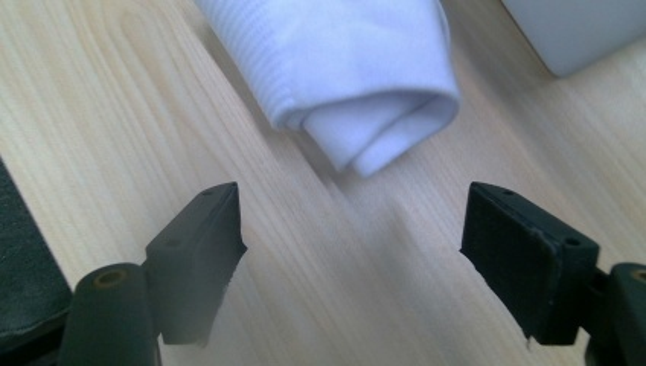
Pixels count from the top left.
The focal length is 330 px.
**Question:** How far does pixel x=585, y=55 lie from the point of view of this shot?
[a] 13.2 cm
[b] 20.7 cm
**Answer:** a

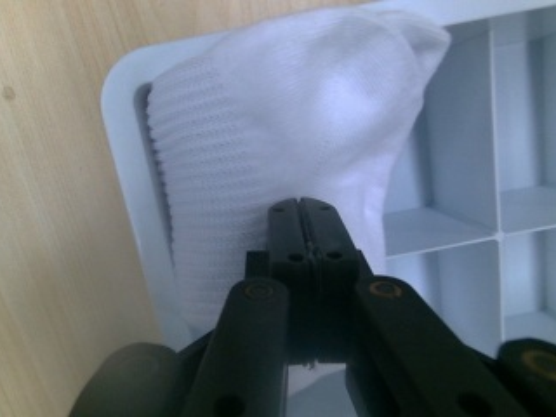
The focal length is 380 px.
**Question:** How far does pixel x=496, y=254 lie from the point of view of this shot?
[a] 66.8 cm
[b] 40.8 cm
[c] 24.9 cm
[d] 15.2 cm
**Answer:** d

